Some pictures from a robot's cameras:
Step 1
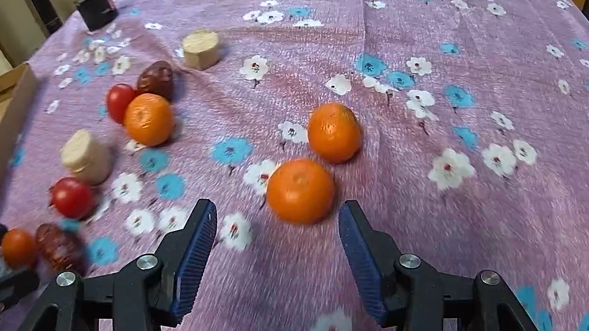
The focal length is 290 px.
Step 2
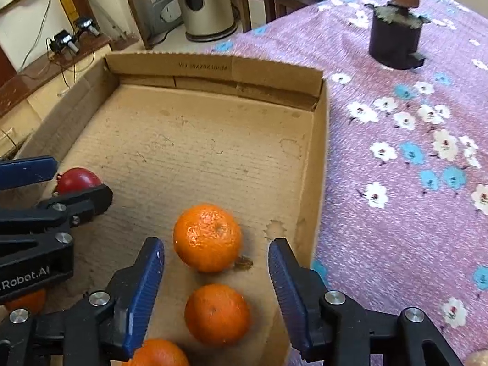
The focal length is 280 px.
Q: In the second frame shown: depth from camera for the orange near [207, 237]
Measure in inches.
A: 5.4
